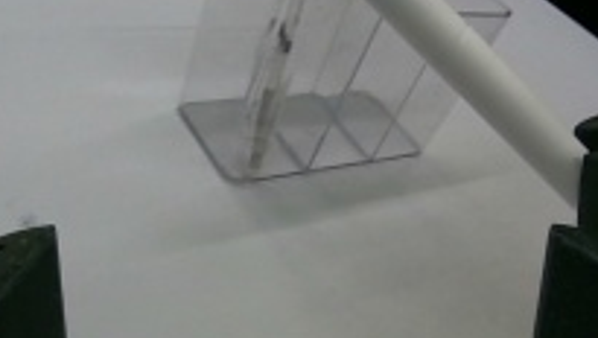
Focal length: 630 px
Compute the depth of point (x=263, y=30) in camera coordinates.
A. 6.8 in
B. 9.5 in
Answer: B. 9.5 in
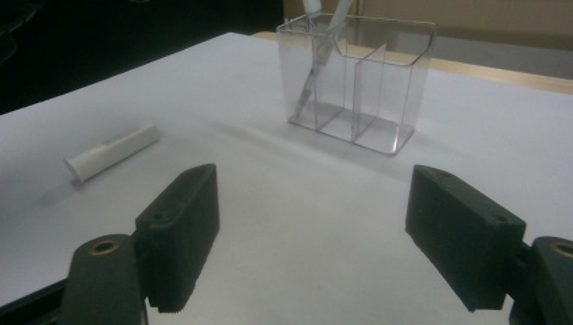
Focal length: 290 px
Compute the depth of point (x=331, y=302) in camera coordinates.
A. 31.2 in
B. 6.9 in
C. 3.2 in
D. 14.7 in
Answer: B. 6.9 in
